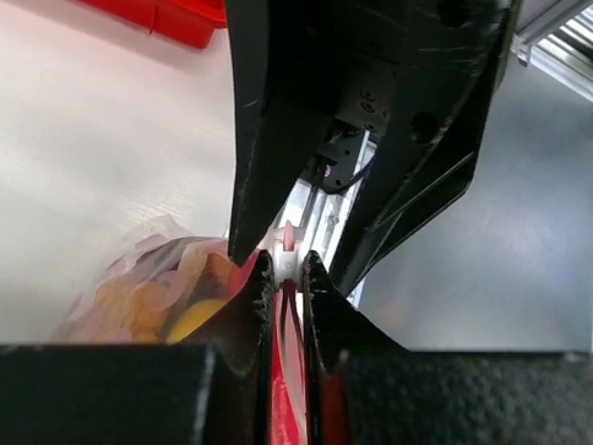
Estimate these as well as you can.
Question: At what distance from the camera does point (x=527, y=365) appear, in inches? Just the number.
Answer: 1.4

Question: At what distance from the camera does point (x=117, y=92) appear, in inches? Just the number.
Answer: 18.6

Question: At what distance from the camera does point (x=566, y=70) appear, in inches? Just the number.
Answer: 29.9

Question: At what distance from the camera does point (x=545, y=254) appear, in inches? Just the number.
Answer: 24.9

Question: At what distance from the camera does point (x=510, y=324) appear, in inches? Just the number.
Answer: 22.8

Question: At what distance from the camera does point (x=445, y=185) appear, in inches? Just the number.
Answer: 7.1

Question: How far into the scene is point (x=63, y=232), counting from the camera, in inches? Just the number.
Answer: 16.5

